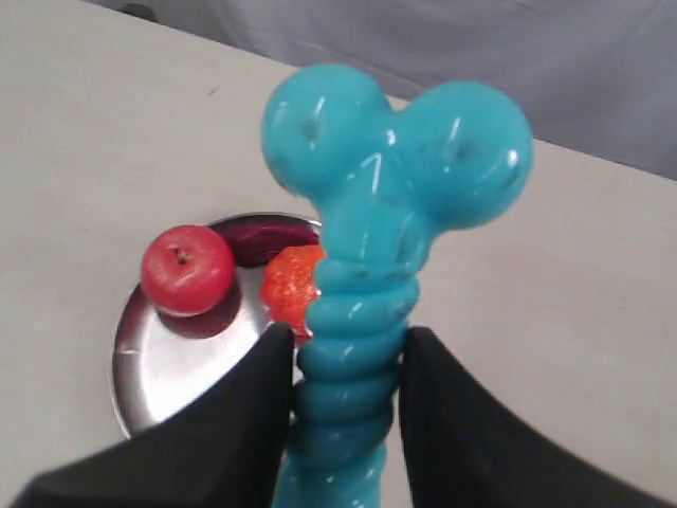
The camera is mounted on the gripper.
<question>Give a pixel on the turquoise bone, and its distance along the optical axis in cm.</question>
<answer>x=364, y=295, 11 cm</answer>
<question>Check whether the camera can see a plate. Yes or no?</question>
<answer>yes</answer>
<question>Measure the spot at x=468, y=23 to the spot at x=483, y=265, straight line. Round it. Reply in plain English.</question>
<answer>The spot at x=483, y=265 lies at a distance from the spot at x=468, y=23 of about 62 cm.</answer>
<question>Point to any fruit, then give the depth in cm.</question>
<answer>x=290, y=287, 46 cm</answer>
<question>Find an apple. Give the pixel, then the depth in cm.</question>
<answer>x=186, y=270, 45 cm</answer>
